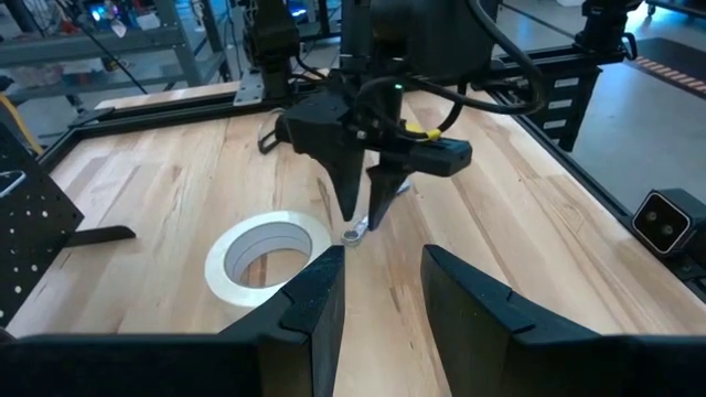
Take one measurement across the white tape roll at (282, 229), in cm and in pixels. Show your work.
True span ≈ 11.1 cm
Edges: (215, 293), (305, 215)
Apparent span = √((305 - 215)² + (293 - 215)²) = 119 px
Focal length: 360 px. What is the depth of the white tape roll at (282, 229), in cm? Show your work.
Depth = focal length · true span / apparent span = 360 · 11.1 / 119 = 33.6 cm
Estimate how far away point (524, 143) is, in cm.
48.5
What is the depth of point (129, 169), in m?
0.532
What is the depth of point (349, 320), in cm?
30.4
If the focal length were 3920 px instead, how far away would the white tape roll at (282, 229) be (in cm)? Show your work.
Depth = focal length · true span / apparent span = 3920 · 11.1 / 119 = 365.6 cm
